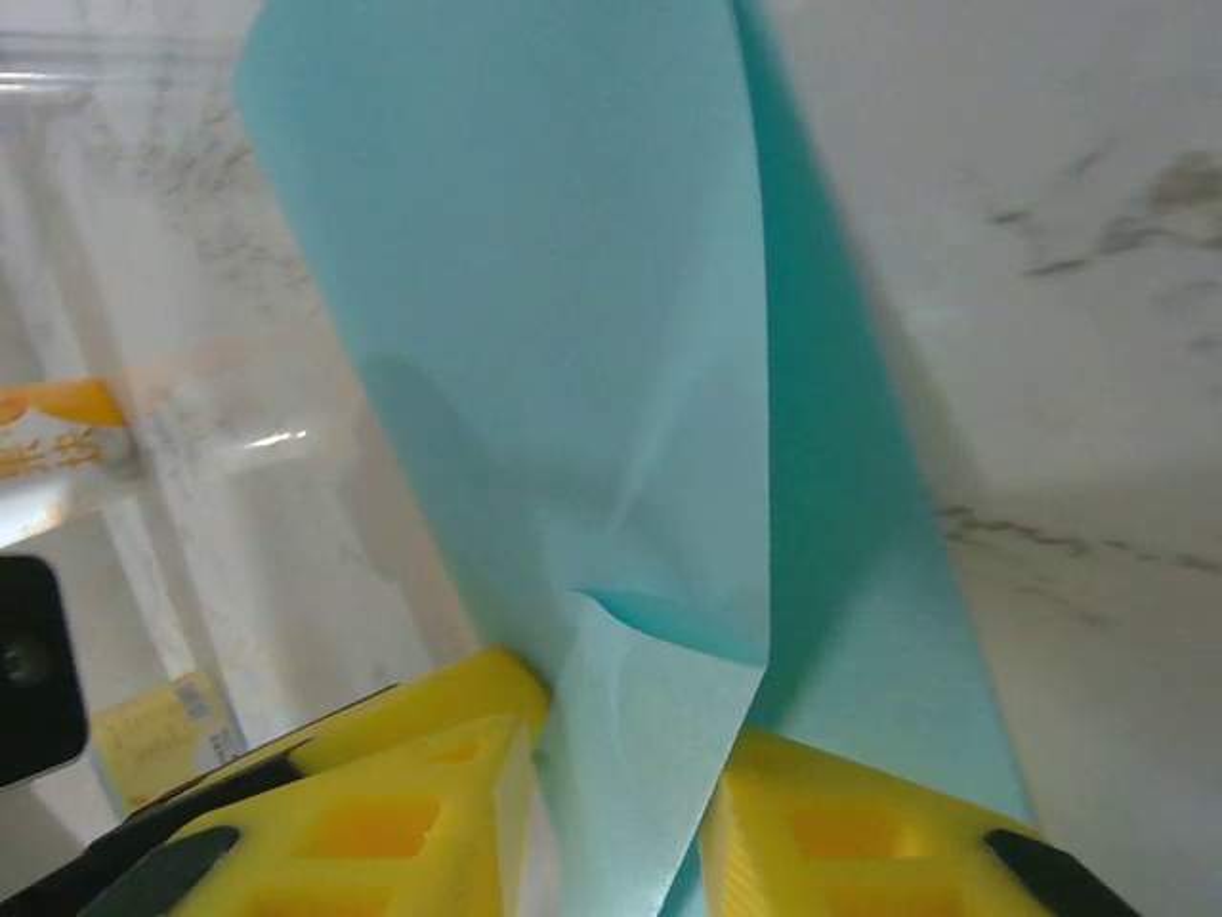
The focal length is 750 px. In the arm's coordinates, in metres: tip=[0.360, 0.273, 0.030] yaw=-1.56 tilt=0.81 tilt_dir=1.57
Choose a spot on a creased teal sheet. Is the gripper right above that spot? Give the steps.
Creased teal sheet: at (569, 239)
Going straight down, the gripper lands at: (692, 700)
Error right in the image ≈ -0.025 m
Error up in the image ≈ 0.057 m
Image right, in the arm's axes = (cos(yaw), sin(yaw)) = (cos(-1.56), sin(-1.56)) = (0.011, -1.000)
Image up, in the arm's axes = (-sin(yaw), cos(yaw)) = (1.000, 0.011)
Move = error right * image right + error up * image up = -0.025 * (0.011, -1.000) + 0.057 * (1.000, 0.011) = (0.057, 0.026) m
Target = tip + move = (0.360, 0.273) + (0.057, 0.026) = (0.417, 0.299) m
Distance to move = sqrt(0.057^2 + 0.026^2) = 0.063 m
Lined up (within 0.02 m)? 0.063 >= 0.02, so no
